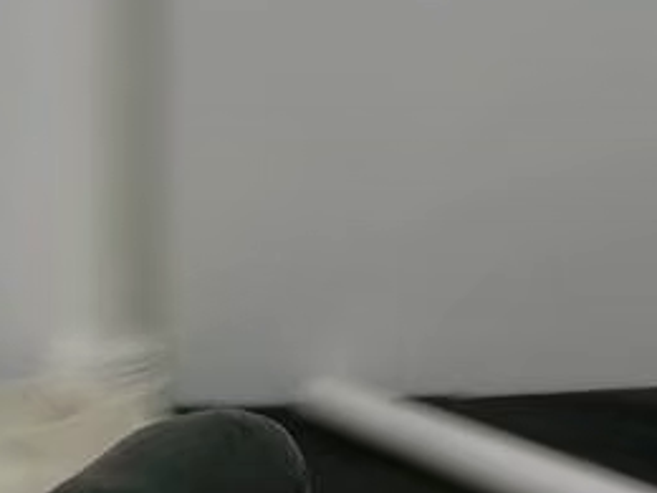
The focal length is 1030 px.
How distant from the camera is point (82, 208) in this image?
1.653 feet

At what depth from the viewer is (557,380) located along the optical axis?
0.662 metres

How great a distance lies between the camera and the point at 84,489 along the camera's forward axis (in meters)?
0.076

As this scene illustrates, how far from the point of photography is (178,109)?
0.512m

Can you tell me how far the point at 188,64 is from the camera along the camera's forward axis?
1.665 feet

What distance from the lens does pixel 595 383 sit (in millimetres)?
672

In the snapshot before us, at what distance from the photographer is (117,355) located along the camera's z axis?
52.7 centimetres

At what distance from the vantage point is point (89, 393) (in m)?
0.501
